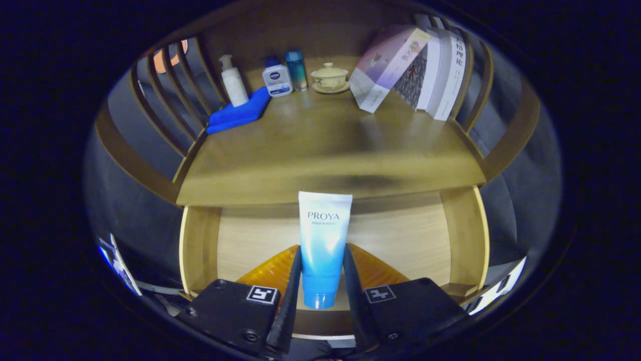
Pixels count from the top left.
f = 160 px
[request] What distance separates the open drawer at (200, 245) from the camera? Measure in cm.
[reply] 20.9
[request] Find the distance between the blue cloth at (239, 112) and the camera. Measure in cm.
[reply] 27.2
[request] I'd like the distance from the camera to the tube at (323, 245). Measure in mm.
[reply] 122
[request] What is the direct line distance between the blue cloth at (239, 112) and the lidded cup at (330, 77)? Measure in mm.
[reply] 206
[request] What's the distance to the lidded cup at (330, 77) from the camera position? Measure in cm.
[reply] 26.1
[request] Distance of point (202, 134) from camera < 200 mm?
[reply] no
